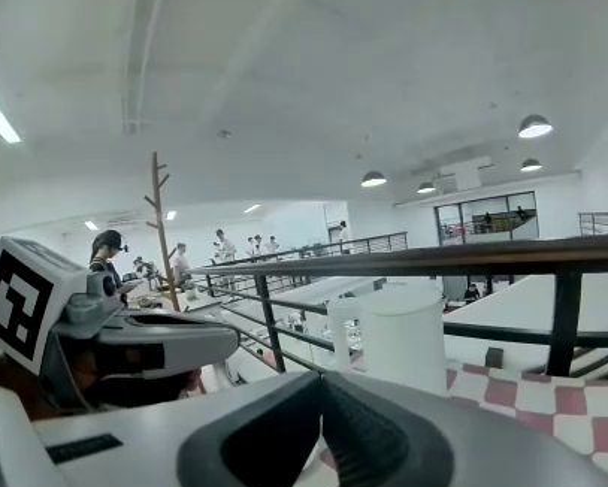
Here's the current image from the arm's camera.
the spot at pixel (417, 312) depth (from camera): 27.7 cm
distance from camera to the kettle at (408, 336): 28.0 cm
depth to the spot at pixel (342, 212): 617.6 cm
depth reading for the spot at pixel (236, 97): 320.6 cm
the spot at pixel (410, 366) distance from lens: 28.1 cm
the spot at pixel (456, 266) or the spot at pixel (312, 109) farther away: The spot at pixel (312, 109)
